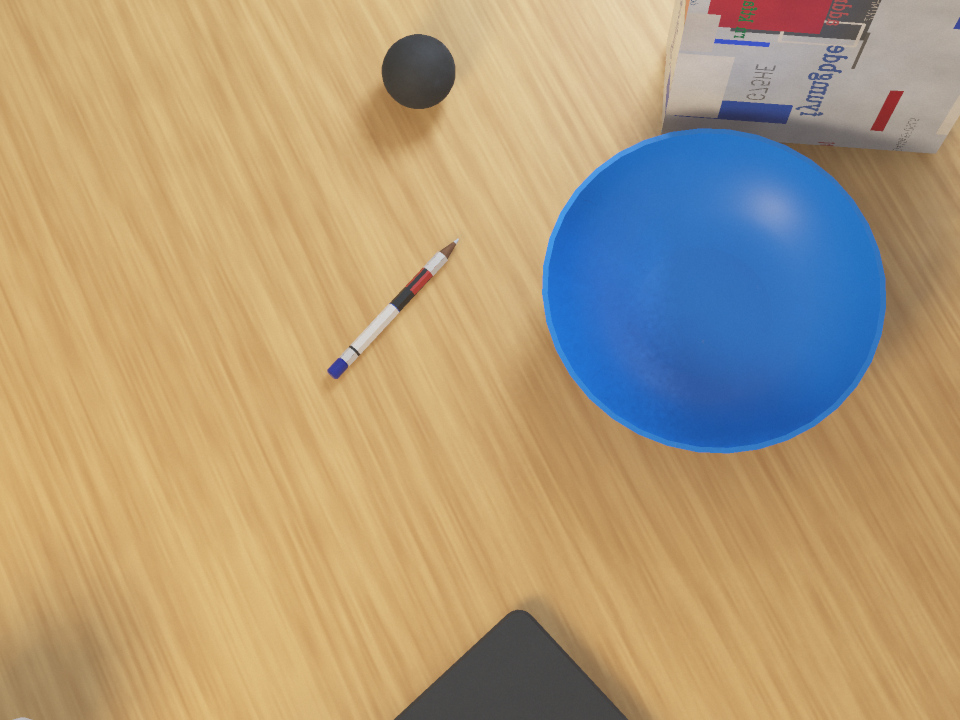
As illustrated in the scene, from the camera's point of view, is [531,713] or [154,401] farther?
[154,401]

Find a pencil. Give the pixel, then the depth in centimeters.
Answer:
[390,311], 92.4 centimeters

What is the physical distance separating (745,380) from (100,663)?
0.382 m

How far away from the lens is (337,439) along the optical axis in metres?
0.912

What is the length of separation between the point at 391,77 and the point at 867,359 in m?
0.309

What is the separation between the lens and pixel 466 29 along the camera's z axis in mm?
982

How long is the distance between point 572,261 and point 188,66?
0.263 m

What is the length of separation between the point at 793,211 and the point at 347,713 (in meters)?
0.369

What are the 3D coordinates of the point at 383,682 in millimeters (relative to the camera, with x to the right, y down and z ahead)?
(-51, 171, 874)

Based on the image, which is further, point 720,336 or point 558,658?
point 720,336

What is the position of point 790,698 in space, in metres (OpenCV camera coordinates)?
(0.164, 0.179, 0.868)

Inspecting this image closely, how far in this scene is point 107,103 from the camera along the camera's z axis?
97.1 centimetres

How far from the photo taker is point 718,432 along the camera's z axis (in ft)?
2.902

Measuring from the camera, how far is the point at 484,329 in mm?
928

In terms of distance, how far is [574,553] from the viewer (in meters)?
0.892

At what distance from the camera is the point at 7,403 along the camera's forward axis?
920mm

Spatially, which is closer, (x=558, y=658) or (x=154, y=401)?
(x=558, y=658)

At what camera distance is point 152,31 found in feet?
3.230
